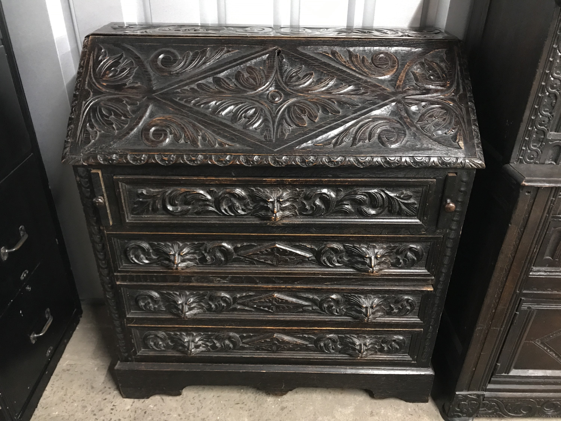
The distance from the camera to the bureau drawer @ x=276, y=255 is 1.4 m.
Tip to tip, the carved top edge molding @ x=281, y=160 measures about 0.9 m.
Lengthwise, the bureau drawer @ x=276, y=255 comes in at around 0.8 m.
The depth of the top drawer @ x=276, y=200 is 1.3 m.
